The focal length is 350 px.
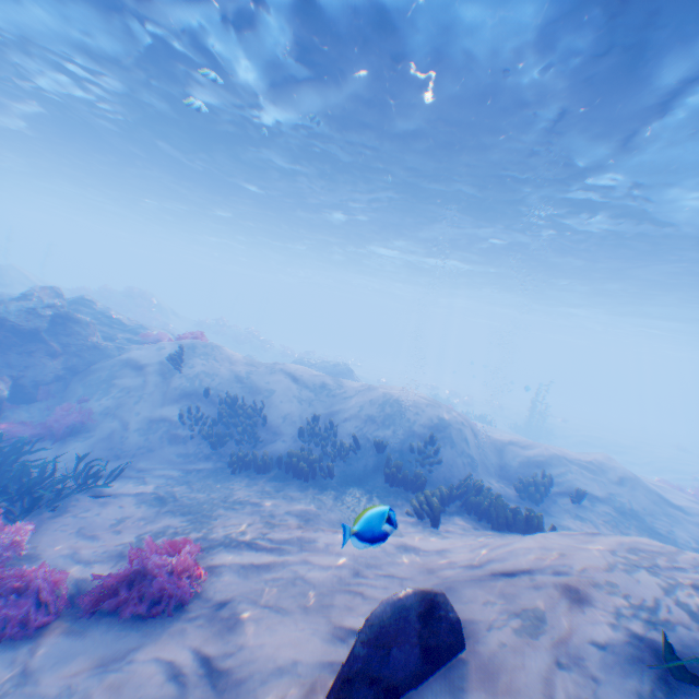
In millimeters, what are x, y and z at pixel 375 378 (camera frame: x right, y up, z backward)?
(2910, -3281, -39625)

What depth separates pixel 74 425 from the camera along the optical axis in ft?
36.6

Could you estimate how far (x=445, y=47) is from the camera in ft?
29.5

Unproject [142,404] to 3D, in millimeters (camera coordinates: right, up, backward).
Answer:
(-7023, -1872, -11859)

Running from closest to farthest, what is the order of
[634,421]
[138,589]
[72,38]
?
[138,589] → [72,38] → [634,421]

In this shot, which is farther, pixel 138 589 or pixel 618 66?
pixel 618 66

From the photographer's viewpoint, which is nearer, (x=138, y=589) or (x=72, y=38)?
(x=138, y=589)

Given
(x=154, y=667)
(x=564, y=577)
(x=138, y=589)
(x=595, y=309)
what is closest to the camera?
(x=154, y=667)

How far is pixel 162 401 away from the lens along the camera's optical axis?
12.0 metres

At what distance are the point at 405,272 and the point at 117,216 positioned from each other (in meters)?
38.3

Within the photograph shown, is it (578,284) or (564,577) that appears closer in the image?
(564,577)

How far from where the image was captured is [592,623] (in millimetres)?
3766

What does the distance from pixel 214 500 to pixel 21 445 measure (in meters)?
5.53

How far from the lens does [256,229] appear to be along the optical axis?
3553cm

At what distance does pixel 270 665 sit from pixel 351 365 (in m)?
44.0

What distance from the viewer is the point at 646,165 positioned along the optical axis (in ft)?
39.2

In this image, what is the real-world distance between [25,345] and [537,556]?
15482 millimetres

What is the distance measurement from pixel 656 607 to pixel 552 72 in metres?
11.4

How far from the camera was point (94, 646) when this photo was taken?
434cm

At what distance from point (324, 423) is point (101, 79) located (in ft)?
53.2

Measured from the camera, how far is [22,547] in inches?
239

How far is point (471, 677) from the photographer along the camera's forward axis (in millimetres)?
3381

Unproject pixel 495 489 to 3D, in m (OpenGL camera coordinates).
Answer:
(4.41, -4.24, -10.56)
